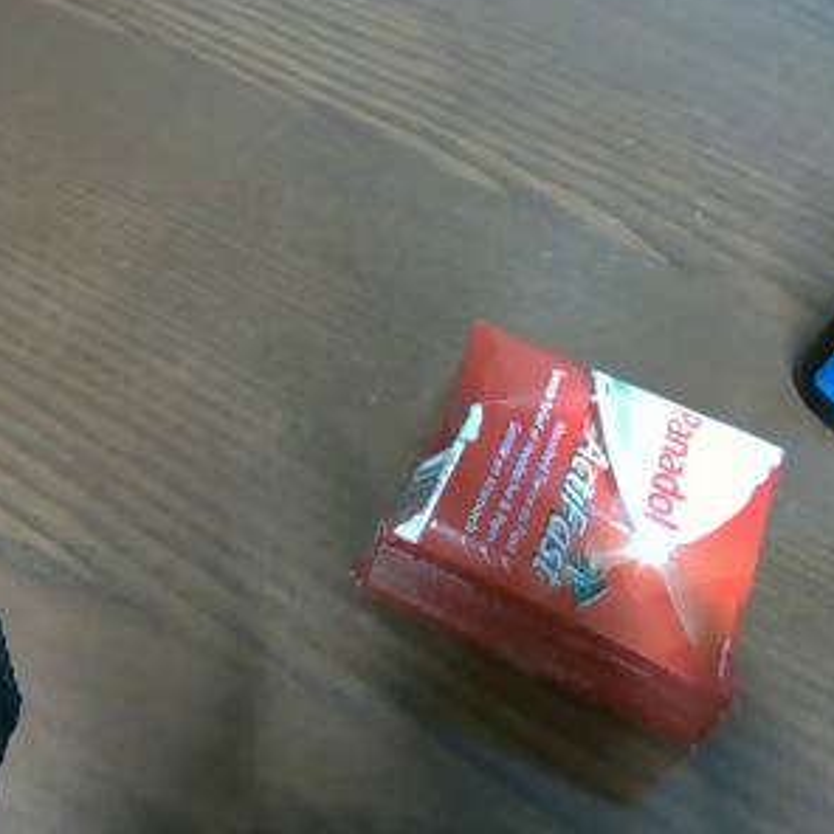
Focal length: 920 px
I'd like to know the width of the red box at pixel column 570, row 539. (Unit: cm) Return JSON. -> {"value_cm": 7.8}
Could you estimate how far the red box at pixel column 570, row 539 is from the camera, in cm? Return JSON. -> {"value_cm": 20.3}
